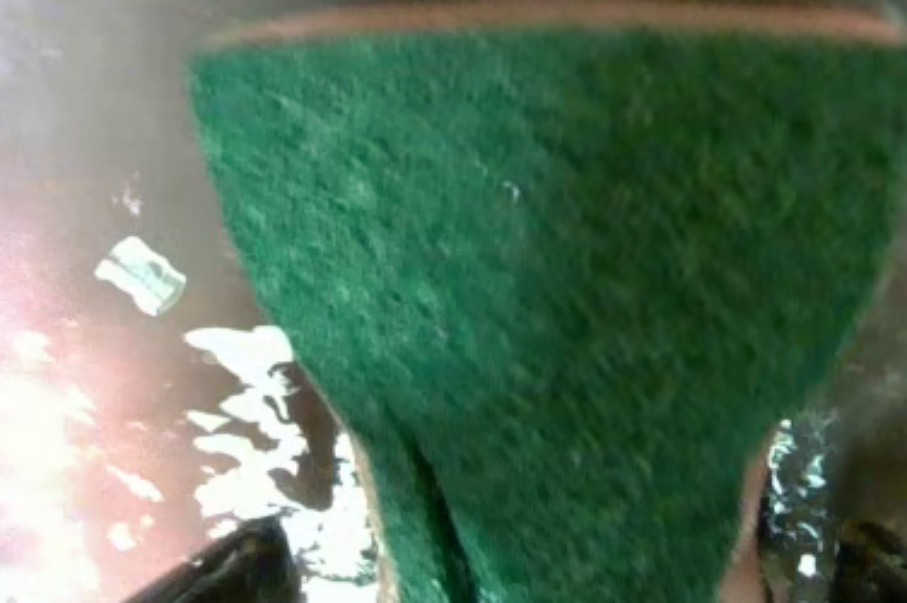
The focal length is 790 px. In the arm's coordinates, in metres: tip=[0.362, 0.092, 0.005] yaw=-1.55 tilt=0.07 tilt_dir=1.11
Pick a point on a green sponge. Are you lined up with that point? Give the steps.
Green sponge: pixel (560, 194)
Spot straight below the gripper: (555, 561)
Gap right in the image ≈ 0.002 m
Gap up in the image ≈ 0.050 m
Image right, in the arm's axes = (cos(yaw), sin(yaw)) = (cos(-1.55), sin(-1.55)) = (0.021, -1.000)
Image up, in the arm's axes = (-sin(yaw), cos(yaw)) = (1.000, 0.021)
Move = gap right × image right + gap up × image up = 0.002 × (0.021, -1.000) + 0.050 × (1.000, 0.021) = (0.050, -0.001) m
Goal = tip + move = (0.362, 0.092) + (0.050, -0.001) = (0.412, 0.091) m
Distance to move = √(0.050² + (-0.001)²) = 0.050 m
Lined up (within 0.02 m)? 0.050 ≥ 0.02, so no
